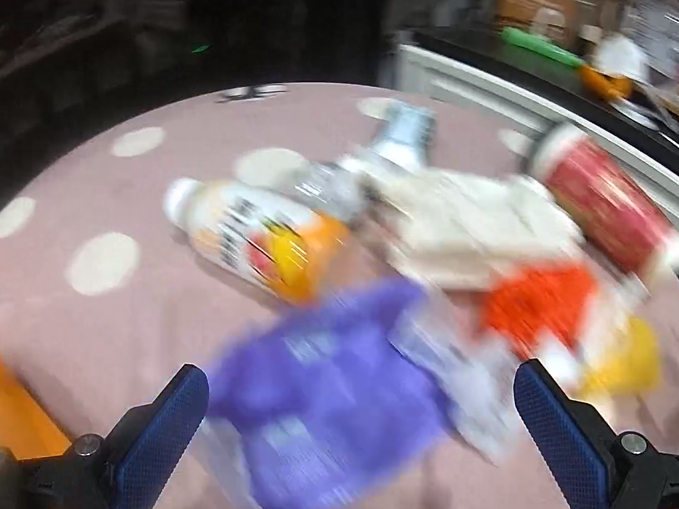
<question>Is the bottle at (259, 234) too wide for a 1.3 in grip?
[A] No
[B] Yes</question>
<answer>[B]</answer>
<question>To be placed on the bottle, does the purple bag at (317, 410) have to go down or up in the frame?
[A] down
[B] up</question>
<answer>[B]</answer>
